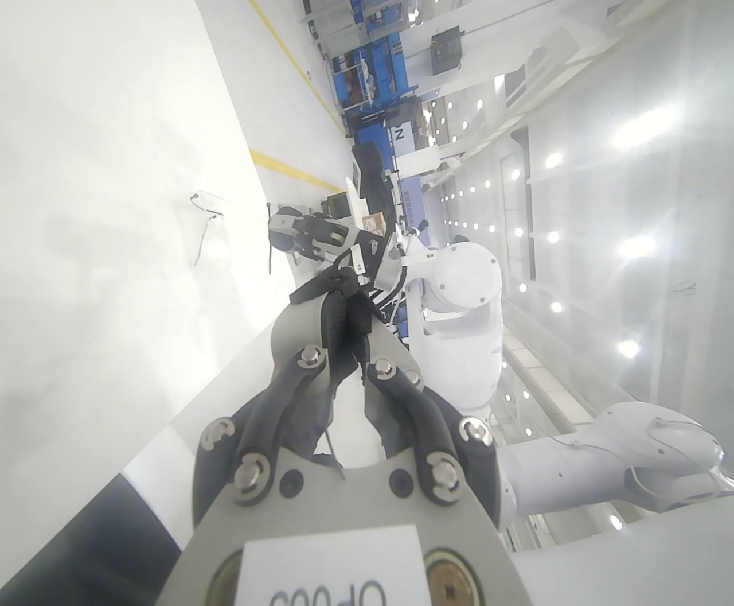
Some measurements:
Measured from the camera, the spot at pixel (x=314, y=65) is 3.80 m away.
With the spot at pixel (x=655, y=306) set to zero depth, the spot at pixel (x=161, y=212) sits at -3.35 m.
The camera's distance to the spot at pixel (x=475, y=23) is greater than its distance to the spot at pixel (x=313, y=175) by 1.19 m.
